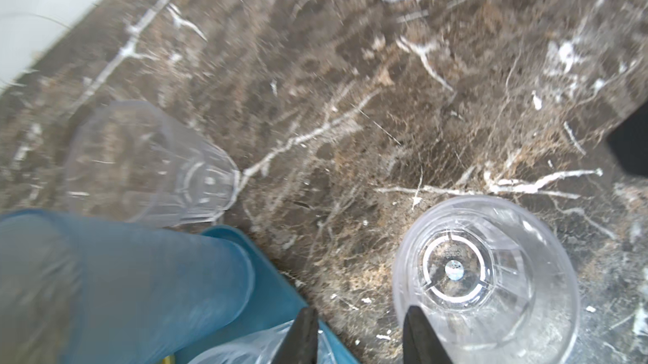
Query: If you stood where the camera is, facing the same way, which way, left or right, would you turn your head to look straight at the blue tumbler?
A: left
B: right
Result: A
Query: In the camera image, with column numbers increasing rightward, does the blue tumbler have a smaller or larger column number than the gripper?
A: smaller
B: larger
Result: A
